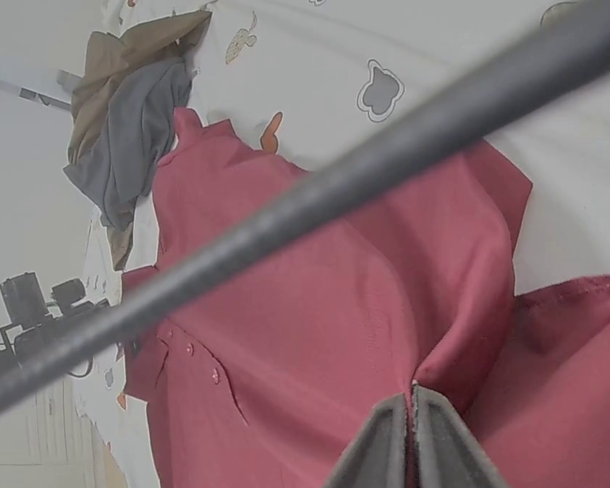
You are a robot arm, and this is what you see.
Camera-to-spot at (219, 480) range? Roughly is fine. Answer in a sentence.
It's roughly 346 millimetres from the lens.
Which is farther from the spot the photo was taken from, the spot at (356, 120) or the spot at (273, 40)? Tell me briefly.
Probably the spot at (273, 40).
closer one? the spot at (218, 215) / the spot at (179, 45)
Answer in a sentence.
The spot at (218, 215) is closer.
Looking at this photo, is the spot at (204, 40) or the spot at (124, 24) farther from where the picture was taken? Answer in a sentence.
The farther one is the spot at (124, 24).
